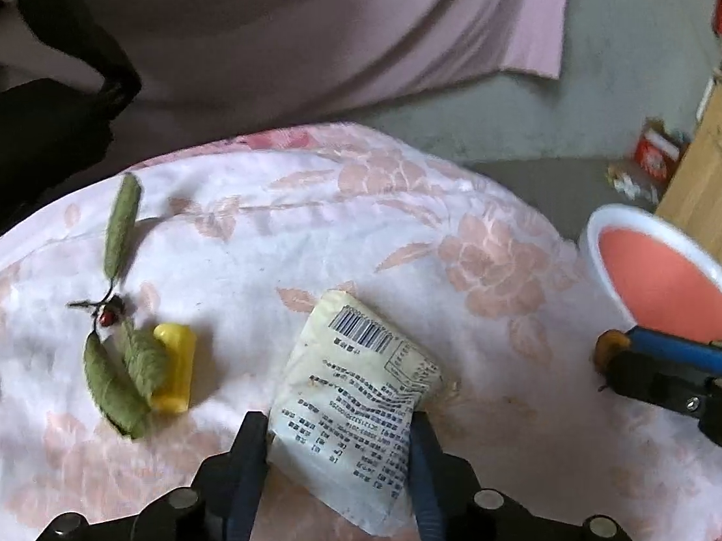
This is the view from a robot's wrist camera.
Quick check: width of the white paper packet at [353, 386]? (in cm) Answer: 4.0
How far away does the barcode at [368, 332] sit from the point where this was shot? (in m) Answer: 0.129
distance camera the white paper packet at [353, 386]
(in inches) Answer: 4.6
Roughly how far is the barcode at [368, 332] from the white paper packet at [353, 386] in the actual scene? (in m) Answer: 0.020
